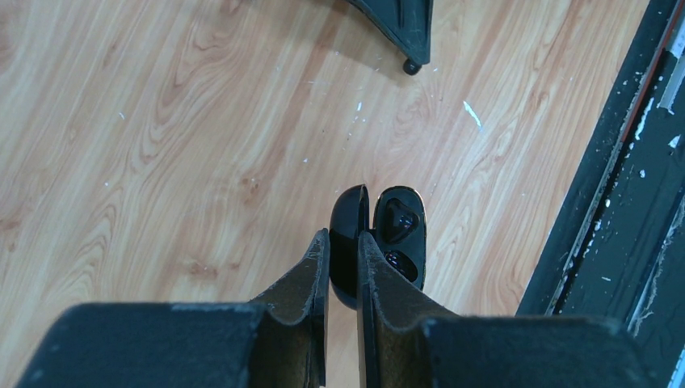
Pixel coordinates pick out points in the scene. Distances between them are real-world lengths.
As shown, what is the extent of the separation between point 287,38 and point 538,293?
0.335 m

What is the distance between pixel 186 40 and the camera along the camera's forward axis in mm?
322

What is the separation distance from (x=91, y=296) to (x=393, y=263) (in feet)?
1.024

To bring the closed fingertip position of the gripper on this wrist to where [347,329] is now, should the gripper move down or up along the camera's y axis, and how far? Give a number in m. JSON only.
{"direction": "down", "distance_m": 0.104}

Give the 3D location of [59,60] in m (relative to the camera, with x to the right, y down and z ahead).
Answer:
(-0.268, -0.127, 0.320)

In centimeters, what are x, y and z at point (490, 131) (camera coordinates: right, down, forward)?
(13.3, -6.2, 32.6)

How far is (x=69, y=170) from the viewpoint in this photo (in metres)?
0.319

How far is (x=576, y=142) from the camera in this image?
32.7 centimetres

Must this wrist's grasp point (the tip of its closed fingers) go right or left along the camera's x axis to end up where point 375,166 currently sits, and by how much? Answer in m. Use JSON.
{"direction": "right", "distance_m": 0.026}

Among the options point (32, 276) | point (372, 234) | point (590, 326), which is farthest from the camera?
point (32, 276)

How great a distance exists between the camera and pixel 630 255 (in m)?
0.326

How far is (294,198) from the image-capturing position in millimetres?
323

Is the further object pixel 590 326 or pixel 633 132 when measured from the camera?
pixel 633 132

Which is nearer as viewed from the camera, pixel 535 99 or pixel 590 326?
pixel 590 326

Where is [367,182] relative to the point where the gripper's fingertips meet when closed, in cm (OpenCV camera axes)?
(1.8, -3.1, 17.4)

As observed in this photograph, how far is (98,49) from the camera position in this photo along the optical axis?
320 millimetres

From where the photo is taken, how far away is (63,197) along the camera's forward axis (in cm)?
31.8

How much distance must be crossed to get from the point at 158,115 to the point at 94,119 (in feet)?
0.197

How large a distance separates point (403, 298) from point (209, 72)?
1.024 feet

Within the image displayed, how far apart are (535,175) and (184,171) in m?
0.327

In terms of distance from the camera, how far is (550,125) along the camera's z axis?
1.073 feet

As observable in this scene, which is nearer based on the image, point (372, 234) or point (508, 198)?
point (372, 234)

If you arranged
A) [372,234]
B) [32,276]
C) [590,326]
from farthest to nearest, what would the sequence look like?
[32,276]
[372,234]
[590,326]

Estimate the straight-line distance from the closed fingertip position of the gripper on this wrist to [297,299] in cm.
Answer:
7.0

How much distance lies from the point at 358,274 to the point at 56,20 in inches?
15.19

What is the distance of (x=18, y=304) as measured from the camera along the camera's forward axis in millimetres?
316

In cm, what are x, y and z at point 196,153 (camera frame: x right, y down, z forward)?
(-14.0, -4.1, 32.1)
